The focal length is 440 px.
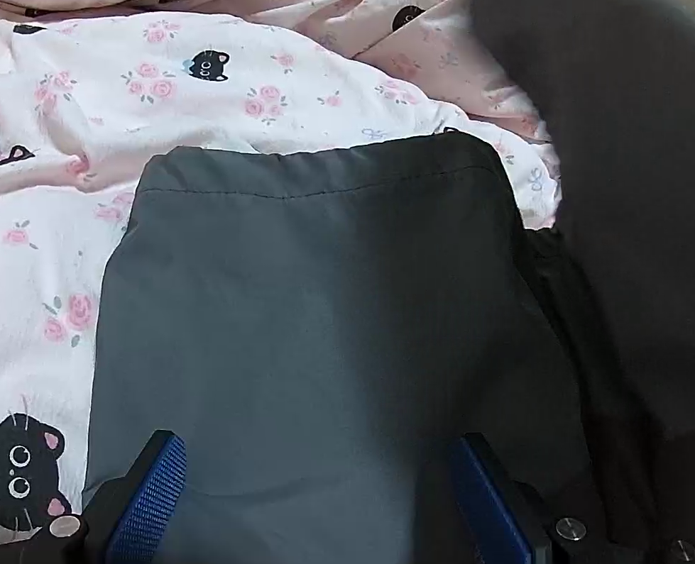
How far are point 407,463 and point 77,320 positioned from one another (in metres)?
0.108

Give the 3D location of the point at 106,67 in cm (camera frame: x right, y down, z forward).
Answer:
(-14.1, -13.4, 21.1)

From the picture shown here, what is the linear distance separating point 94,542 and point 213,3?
0.382 m

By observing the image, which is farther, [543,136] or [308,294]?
[543,136]

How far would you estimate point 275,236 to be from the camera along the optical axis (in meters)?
0.146

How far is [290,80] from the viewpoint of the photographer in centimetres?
26.3

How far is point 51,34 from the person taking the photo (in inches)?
7.95

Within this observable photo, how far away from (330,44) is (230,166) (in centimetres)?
24.3

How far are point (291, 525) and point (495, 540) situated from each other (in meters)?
0.052

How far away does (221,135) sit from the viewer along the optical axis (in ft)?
0.665

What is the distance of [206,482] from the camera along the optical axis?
10.0 cm

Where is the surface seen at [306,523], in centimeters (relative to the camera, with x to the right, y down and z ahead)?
(-1.0, 6.1, 9.9)

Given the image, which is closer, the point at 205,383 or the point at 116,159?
the point at 205,383

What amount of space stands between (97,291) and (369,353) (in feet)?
0.295

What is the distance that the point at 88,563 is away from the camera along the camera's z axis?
2.08 inches

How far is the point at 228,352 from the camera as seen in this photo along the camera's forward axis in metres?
0.123

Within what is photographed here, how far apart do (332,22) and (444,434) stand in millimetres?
332

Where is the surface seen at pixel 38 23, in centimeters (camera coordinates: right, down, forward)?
(-22.8, -21.0, 22.9)

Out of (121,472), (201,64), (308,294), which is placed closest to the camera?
(121,472)

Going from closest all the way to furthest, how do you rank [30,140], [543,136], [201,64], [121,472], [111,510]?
[111,510], [121,472], [30,140], [201,64], [543,136]

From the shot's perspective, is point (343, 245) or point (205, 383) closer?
point (205, 383)

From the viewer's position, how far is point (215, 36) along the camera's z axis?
254 mm

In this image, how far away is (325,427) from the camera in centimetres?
11.6
